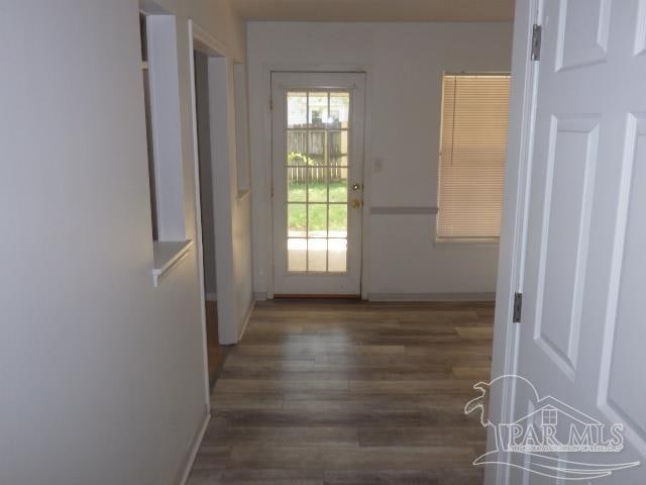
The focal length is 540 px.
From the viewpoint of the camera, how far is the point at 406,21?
4.54 m

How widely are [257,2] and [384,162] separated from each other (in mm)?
1736

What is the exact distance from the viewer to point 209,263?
201 inches

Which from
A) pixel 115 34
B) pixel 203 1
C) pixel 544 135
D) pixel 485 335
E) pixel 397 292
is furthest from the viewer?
pixel 397 292

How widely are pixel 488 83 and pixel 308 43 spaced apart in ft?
5.23

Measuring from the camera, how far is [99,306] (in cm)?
153

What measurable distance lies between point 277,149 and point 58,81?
3.56 meters

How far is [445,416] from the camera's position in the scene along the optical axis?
3.02 meters

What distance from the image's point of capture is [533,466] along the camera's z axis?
4.91 feet

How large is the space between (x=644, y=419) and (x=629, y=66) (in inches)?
26.1

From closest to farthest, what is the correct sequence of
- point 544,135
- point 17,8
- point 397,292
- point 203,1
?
point 17,8 < point 544,135 < point 203,1 < point 397,292

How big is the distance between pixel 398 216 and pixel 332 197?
622 millimetres

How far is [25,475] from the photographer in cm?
112

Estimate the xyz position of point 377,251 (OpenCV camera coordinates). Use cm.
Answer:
(50, 8, 498)

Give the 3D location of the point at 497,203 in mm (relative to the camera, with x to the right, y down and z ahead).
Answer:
(1579, -352, 4895)

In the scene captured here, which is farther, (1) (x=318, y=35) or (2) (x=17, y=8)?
(1) (x=318, y=35)

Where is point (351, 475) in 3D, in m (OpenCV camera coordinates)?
(0.13, 1.09, 2.53)

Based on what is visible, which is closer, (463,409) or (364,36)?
(463,409)

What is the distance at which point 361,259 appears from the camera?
16.5 feet

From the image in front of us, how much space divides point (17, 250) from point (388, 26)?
4130 millimetres

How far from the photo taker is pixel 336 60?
466 cm

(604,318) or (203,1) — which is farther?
(203,1)

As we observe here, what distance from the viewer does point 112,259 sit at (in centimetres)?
163
